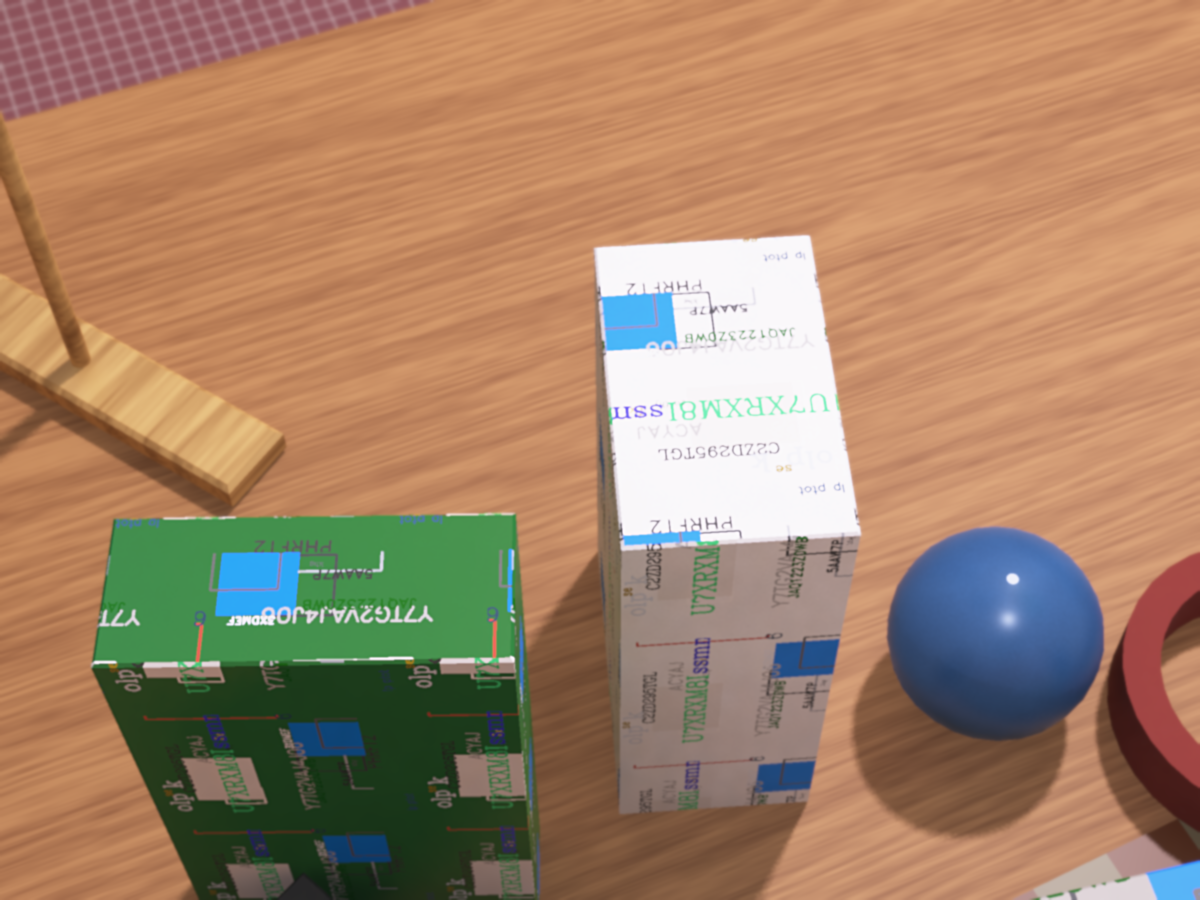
What's the camera depth reading for the ball at (995, 633)?

The ball at (995, 633) sits about 58.0 centimetres away.

What's the camera depth reading for the box at (718, 519)?

The box at (718, 519) sits about 48.7 centimetres away.

What's the camera depth reading for point (853, 446)?

Point (853, 446) sits about 69.3 centimetres away.

What's the camera depth reading for point (647, 582)?

Point (647, 582) sits about 49.7 centimetres away.

What's the camera depth reading for point (604, 664)?

Point (604, 664) sits about 64.5 centimetres away.

What's the camera depth reading for point (397, 567)?

Point (397, 567) sits about 45.3 centimetres away.

So how far away from us is point (198, 795) in this picture?

49.6 centimetres or so.

